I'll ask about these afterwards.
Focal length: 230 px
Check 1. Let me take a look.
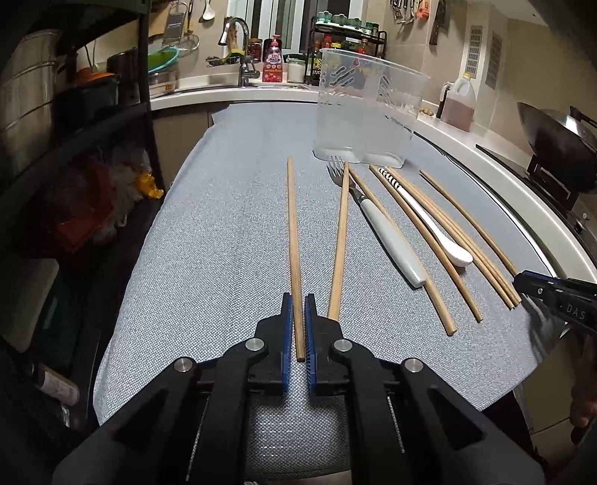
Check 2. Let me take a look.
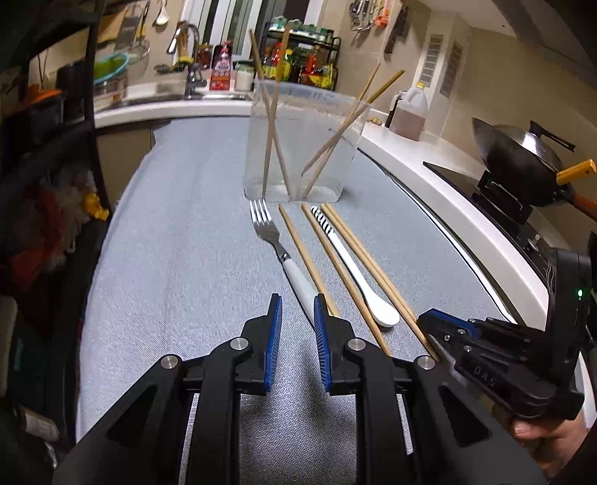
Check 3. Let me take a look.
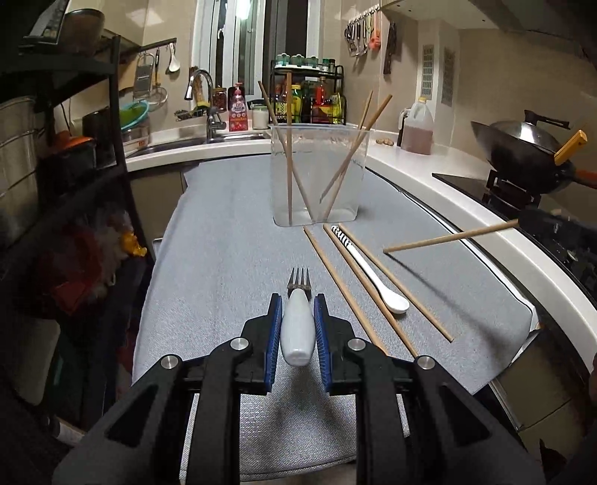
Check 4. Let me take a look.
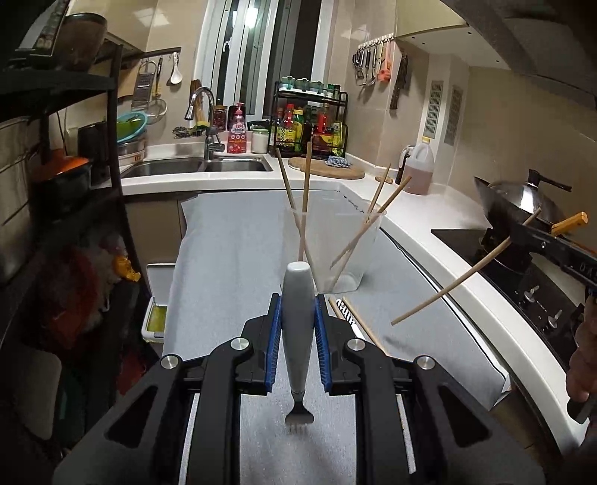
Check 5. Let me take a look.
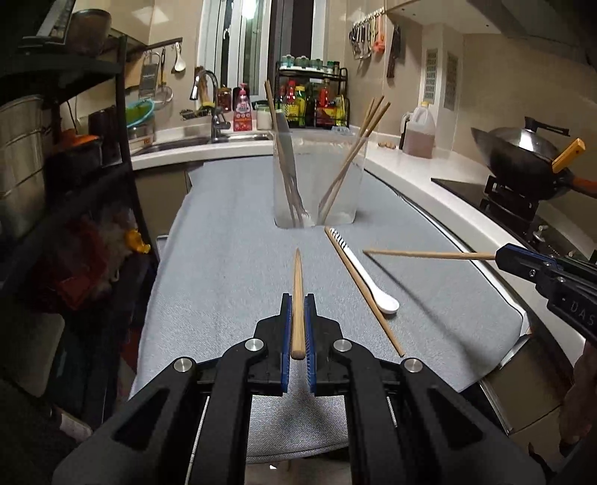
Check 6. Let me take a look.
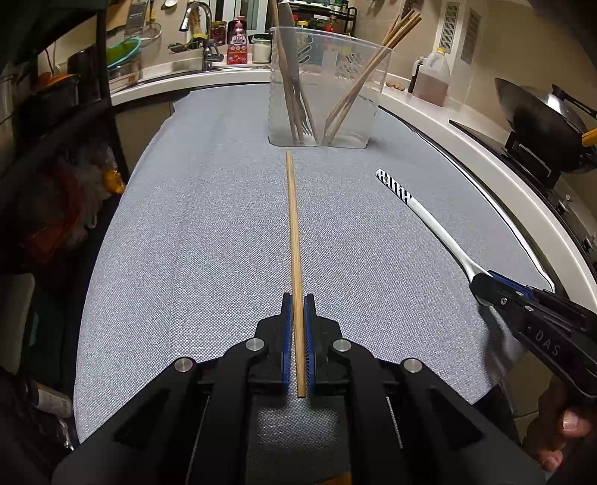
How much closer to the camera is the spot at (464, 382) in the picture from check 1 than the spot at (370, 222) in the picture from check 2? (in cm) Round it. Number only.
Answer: 22
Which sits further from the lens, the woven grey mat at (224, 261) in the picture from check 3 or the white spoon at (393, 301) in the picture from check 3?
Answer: woven grey mat
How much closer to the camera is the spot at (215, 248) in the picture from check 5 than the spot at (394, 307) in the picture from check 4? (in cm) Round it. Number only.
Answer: 5
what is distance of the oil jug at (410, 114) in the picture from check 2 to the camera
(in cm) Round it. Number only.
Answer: 71
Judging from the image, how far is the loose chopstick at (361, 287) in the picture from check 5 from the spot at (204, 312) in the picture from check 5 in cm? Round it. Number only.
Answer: 18
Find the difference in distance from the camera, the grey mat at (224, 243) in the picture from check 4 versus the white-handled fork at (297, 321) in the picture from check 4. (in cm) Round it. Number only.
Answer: 38
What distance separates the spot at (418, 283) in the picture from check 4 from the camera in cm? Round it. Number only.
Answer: 43
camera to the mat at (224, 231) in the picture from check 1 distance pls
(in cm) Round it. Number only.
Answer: 17
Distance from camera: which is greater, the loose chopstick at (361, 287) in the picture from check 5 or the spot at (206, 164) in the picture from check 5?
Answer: spot at (206, 164) in the picture from check 5
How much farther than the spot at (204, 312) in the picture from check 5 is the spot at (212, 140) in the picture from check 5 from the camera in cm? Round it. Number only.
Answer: 80
